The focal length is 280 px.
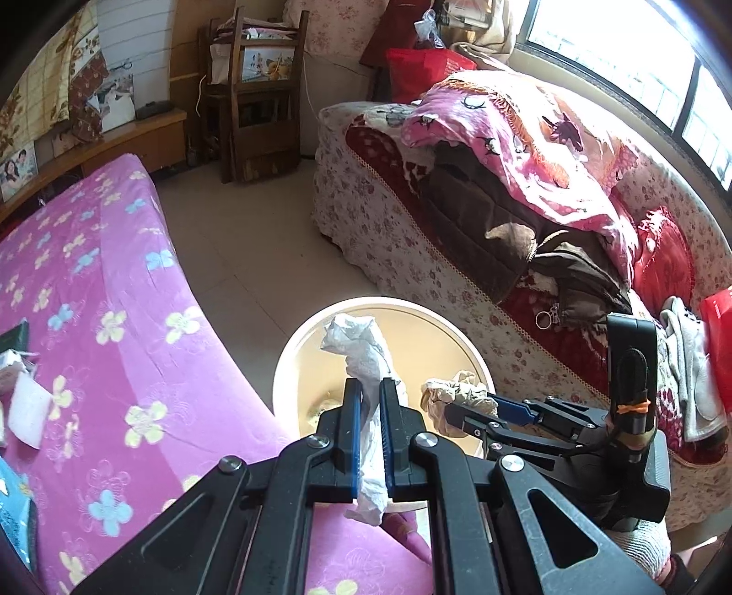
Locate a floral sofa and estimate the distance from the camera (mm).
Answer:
(366,220), 737 mm

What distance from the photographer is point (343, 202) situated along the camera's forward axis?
78.2 cm

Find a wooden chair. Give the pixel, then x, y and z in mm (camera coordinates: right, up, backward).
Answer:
(256, 115), at (-549, 1011, -1081)

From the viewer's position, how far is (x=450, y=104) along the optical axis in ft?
1.372

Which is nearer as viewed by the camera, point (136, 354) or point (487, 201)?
point (136, 354)

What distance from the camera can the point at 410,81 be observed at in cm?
63.6

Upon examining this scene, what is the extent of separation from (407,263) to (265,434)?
58.6 cm

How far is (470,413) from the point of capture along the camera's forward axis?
18.4 centimetres

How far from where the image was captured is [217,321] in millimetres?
707

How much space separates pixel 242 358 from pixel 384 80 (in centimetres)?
138.4

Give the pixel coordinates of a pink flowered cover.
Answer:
(115, 275)

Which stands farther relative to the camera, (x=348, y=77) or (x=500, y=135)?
(x=348, y=77)

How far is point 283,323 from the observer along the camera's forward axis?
75.0cm

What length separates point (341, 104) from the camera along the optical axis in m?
0.638

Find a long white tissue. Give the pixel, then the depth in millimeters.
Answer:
(362, 348), 135 millimeters

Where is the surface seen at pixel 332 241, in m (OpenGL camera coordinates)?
(-0.119, 0.263, -0.989)

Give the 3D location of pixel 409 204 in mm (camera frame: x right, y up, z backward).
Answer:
(96, 239, -574)

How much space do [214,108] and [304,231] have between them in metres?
0.925

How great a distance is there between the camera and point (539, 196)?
1.484ft

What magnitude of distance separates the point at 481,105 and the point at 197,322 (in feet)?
1.943

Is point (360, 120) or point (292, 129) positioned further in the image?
point (292, 129)
